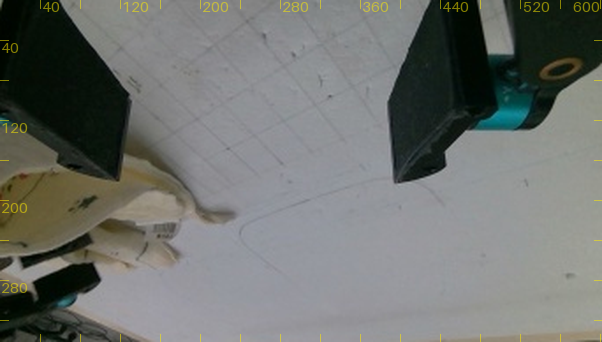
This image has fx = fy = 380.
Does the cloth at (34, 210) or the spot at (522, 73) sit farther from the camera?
cloth at (34, 210)
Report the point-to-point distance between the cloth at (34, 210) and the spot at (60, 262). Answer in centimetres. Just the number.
22.1
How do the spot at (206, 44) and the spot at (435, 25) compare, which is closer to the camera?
spot at (435, 25)
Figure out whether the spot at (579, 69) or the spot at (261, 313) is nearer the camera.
spot at (579, 69)
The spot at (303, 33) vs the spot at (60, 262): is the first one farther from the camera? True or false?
False.
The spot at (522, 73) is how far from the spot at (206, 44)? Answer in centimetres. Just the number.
13.4
